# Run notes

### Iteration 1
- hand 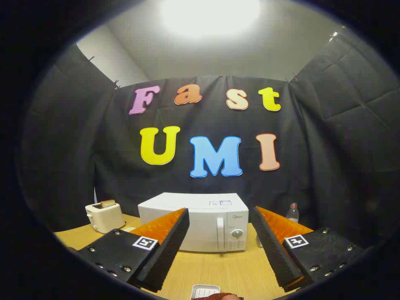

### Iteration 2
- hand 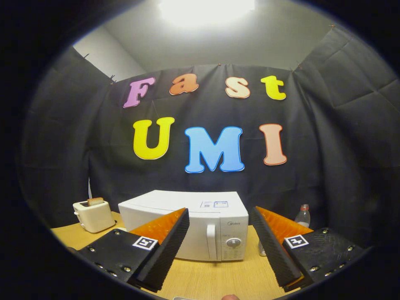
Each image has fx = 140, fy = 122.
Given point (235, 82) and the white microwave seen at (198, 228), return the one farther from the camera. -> Point (235, 82) lies farther out.
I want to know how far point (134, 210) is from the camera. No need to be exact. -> It's roughly 327 millimetres from the lens.
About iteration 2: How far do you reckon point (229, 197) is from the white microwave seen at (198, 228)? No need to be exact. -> Straight line: 179 millimetres.
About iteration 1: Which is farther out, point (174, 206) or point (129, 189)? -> Point (129, 189) sits farther back.
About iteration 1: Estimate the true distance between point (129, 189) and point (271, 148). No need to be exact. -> Approximately 1042 millimetres.
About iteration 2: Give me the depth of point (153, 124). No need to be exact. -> Its depth is about 854 millimetres.
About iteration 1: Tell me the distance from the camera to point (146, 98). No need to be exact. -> It's 1026 millimetres away.
